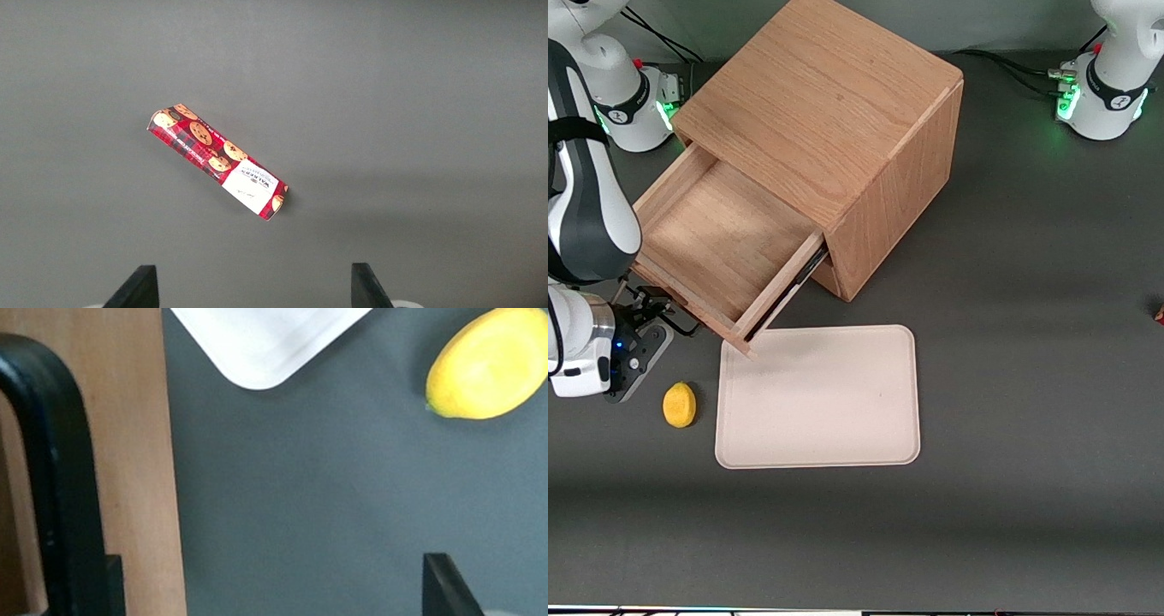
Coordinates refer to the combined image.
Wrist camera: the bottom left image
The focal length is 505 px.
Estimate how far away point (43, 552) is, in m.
0.099
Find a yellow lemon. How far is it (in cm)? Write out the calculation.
Location: (492, 359)
Opposite edges: (442, 416), (545, 313)
Span in pixels = √((545 - 442)² + (416 - 313)²) = 146 px
Real span ≈ 8.4 cm
Depth = focal length · real span / span in pixels = 505 · 8.4 / 146 = 29.1 cm
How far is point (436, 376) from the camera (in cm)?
30.5
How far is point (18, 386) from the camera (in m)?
0.094
